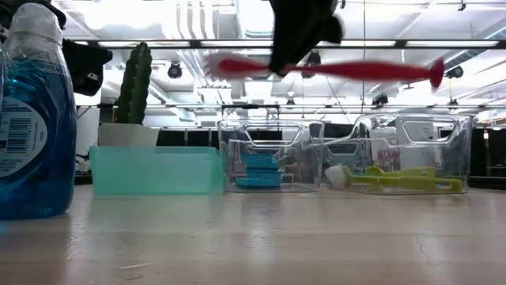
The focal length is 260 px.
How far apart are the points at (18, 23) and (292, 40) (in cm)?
36.0
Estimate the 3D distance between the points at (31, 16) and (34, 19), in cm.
0.6
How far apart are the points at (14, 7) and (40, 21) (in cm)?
3.0
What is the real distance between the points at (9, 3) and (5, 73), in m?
0.116
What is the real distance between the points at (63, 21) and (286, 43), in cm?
34.7
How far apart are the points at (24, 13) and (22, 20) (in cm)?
1.1
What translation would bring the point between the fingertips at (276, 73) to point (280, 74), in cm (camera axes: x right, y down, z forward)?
0.5, 0.1, 0.2
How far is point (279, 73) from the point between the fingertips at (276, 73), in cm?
0.8
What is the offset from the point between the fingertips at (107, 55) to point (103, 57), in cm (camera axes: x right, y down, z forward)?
-0.3, 0.5, -0.6
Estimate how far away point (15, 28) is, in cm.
33.7
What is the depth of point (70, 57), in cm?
34.4
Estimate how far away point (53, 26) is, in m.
0.378
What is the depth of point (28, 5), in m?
0.344
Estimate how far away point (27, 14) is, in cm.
34.3
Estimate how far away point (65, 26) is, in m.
0.405
